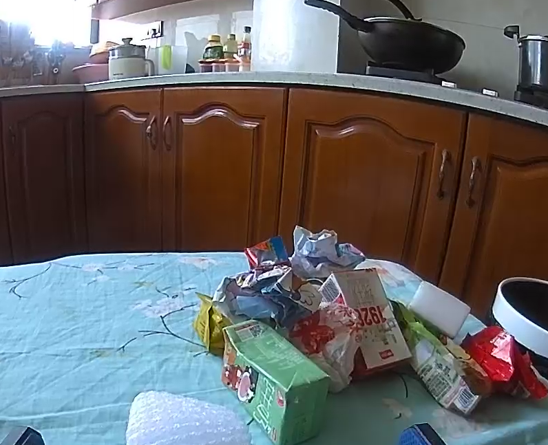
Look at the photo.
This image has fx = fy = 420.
1. From where the camera sits, does the point at <513, 404> lie nearer than the point at <86, 81>?
Yes
2. From where the camera sits, does the point at <2, 35> lie nearer than the point at <230, 99>?
No
3. From where the camera sits, does the point at <129, 439> lie nearer than the point at <32, 193>?
Yes
4. What is the distance between the camera and the point at <228, 249>? Tell me briefly.
It's roughly 1.34 metres from the lens.
5. How distant is the point at <86, 81> from the point at <513, 404>? Tell me briefly.
It's about 2.19 metres.
